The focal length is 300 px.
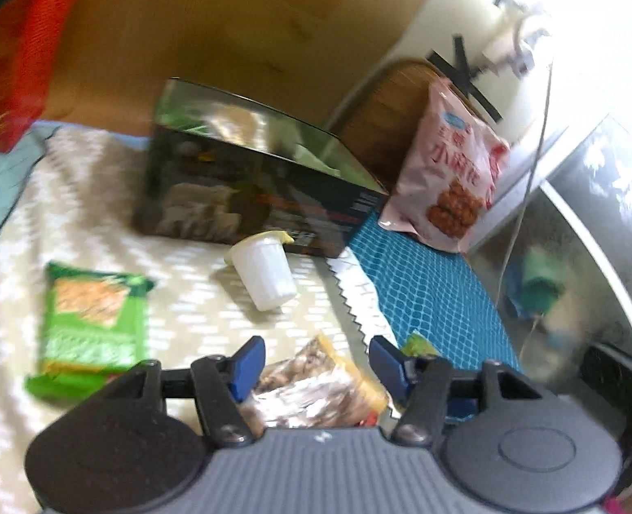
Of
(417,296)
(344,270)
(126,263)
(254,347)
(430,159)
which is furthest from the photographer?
(430,159)

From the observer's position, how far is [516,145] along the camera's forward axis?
0.533m

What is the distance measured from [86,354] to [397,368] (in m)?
0.138

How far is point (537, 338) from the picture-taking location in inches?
20.53

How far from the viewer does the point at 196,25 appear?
23.1cm

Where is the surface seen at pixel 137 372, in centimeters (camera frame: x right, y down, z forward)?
(-5.7, 3.6, 7.9)

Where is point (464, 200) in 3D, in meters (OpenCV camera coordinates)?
(0.224, -0.087, 0.415)

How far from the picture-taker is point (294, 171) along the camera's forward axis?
210mm

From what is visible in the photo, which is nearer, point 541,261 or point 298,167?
point 298,167

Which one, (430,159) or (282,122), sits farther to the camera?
(430,159)

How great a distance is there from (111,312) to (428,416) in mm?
148

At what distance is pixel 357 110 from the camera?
0.380 metres

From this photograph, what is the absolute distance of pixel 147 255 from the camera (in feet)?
0.605

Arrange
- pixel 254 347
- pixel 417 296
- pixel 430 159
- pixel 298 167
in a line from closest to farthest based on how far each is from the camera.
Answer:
pixel 254 347 < pixel 298 167 < pixel 417 296 < pixel 430 159

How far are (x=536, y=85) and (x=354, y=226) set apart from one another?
52.5 cm

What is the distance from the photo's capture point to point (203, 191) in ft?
0.632

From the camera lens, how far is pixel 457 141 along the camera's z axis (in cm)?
37.6

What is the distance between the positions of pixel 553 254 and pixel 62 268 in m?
0.754

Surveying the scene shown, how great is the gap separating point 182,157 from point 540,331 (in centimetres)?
70.8

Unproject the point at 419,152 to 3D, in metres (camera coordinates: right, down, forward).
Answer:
(0.145, -0.148, 0.391)

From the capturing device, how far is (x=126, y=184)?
212mm

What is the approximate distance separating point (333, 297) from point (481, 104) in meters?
0.443

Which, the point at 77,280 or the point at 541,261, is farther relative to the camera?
the point at 541,261
